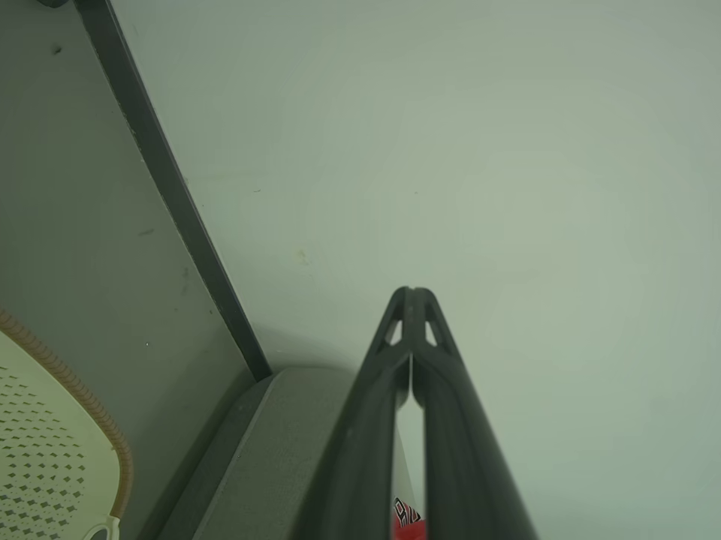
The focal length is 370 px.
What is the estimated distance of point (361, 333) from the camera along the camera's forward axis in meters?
0.719

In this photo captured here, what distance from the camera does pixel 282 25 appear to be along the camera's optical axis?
48.2cm

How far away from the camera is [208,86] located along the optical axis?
53.8 cm

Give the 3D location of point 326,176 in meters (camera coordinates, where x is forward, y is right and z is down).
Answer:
(0.574, -0.050, -0.142)

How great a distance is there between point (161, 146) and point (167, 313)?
0.880ft

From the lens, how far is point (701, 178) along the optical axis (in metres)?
0.457

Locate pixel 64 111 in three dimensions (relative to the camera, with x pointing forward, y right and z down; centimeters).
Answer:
(50.9, -38.0, -20.5)

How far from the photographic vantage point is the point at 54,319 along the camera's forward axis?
479 millimetres

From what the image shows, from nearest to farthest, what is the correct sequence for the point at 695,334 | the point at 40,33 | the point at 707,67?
the point at 707,67
the point at 40,33
the point at 695,334

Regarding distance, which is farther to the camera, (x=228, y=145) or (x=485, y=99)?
(x=228, y=145)

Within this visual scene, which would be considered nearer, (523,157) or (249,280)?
(523,157)

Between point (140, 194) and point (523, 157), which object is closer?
point (523, 157)

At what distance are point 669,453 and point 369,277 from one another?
82.6 cm

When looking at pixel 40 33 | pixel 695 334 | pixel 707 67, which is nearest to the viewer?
pixel 707 67

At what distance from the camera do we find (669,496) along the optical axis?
0.817 metres

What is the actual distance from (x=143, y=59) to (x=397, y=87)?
1.151ft

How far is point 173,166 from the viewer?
0.611 m

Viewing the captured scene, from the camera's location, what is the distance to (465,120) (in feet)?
1.629

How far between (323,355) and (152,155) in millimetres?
459

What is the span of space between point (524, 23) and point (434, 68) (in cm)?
12.0

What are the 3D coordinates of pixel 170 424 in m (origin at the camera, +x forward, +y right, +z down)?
(0.638, -0.318, 0.262)

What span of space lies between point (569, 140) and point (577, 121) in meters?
0.027

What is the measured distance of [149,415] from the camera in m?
0.601
